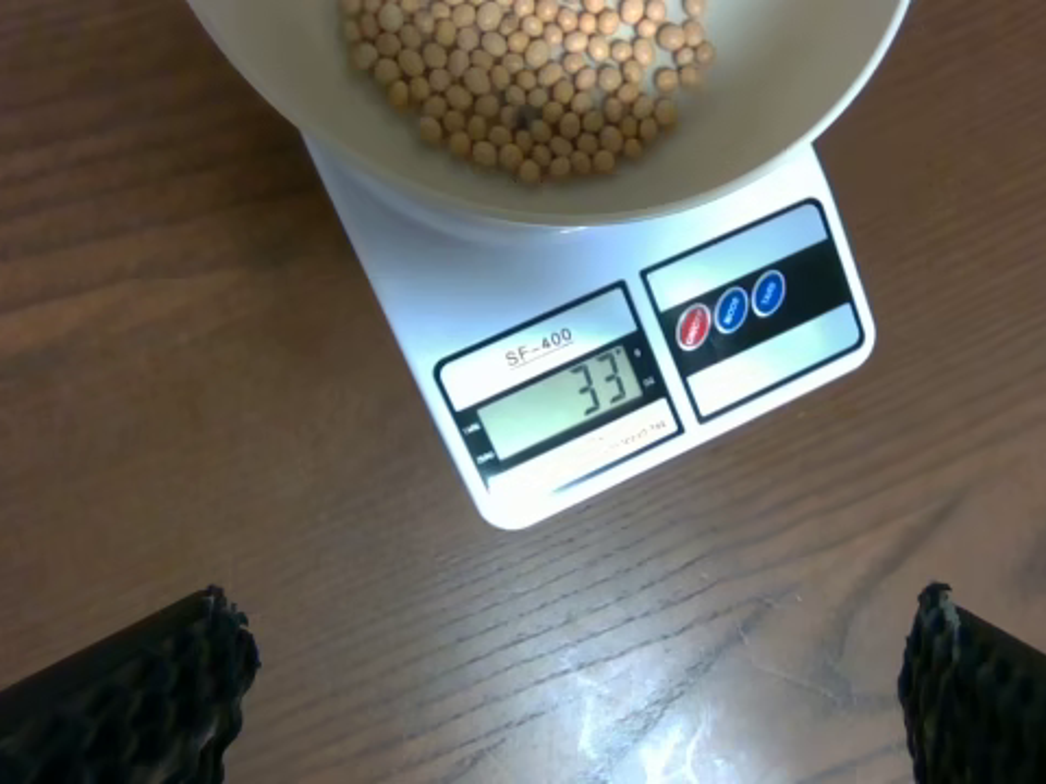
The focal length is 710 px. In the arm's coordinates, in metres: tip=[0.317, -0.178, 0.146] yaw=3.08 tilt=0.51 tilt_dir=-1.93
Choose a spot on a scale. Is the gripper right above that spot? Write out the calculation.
Scale: at (604, 340)
Going straight down, the gripper lands at: (511, 506)
Error right in the picture ~ 0.030 m
Error up in the picture ~ 0.054 m
Picture right, in the arm's axes = (cos(yaw), sin(yaw)) = (cos(3.08), sin(3.08)) = (-0.998, 0.062)
Picture up, in the arm's axes = (-sin(yaw), cos(yaw)) = (-0.062, -0.998)
Move = error right * picture right + error up * picture up = 0.030 * (-0.998, 0.062) + 0.054 * (-0.062, -0.998) = (-0.033, -0.052) m
Goal = tip + move = (0.317, -0.178) + (-0.033, -0.052) = (0.284, -0.230) m
Distance to move = sqrt((-0.033)**2 + (-0.052)**2) = 0.062 m
Lined up (within 0.02 m)? 0.062 >= 0.02, so no
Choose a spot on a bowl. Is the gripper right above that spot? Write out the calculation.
Bowl: at (803, 46)
Going straight down, the gripper lands at: (511, 506)
Error right in the picture ~ 0.069 m
Error up in the picture ~ 0.125 m
Picture right, in the arm's axes = (cos(yaw), sin(yaw)) = (cos(3.08), sin(3.08)) = (-0.998, 0.062)
Picture up, in the arm's axes = (-sin(yaw), cos(yaw)) = (-0.062, -0.998)
Move = error right * picture right + error up * picture up = 0.069 * (-0.998, 0.062) + 0.125 * (-0.062, -0.998) = (-0.077, -0.120) m
Goal = tip + move = (0.317, -0.178) + (-0.077, -0.120) = (0.240, -0.298) m
Distance to move = sqrt((-0.077)**2 + (-0.120)**2) = 0.143 m
Lined up (within 0.02 m)? 0.143 >= 0.02, so no
